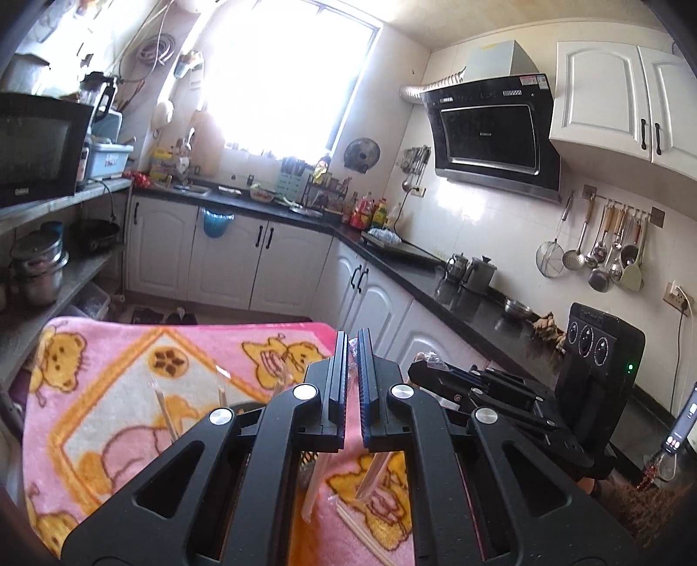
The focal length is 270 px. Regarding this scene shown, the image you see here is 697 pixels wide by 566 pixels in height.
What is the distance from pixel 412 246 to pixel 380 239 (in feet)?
1.137

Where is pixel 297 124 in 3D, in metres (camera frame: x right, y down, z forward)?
(-0.397, -1.213, 1.854)

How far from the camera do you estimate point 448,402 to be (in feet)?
0.517

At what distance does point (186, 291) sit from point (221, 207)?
0.560 meters

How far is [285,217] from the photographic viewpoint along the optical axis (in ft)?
4.849

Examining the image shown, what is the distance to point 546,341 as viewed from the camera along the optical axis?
79.3 cm

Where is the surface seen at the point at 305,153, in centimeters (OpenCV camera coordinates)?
(-33.4, -97.7, 194.6)

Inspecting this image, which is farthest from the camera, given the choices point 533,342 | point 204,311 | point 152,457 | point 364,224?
point 364,224

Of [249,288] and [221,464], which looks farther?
[249,288]

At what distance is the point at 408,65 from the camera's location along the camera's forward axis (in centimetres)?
185.8

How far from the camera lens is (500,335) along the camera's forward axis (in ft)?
2.307

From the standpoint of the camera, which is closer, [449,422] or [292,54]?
[449,422]

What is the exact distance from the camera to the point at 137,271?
1223mm

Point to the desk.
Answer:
[109, 348]

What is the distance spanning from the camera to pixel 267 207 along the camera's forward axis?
5.080 ft

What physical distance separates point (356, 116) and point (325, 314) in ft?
5.179

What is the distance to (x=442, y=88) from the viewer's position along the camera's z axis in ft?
3.818

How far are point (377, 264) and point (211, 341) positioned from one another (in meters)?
0.792
